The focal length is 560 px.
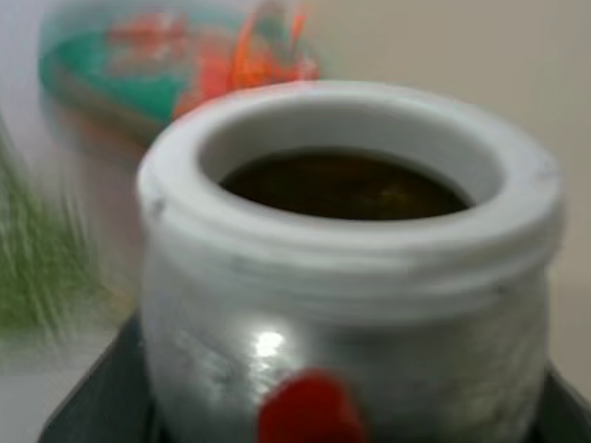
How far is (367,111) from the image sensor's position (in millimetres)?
69

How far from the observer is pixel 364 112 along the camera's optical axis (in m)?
0.070

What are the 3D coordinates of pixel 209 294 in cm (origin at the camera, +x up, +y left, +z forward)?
(-0.7, 0.9, 5.5)

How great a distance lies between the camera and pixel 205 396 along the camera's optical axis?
5.6 cm

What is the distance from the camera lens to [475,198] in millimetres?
69

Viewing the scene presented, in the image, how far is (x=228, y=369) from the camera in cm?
5.5

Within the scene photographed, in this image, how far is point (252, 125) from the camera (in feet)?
0.224

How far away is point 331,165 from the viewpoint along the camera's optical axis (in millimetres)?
72

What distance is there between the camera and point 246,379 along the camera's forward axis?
55mm

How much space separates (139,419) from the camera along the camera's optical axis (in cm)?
5.9
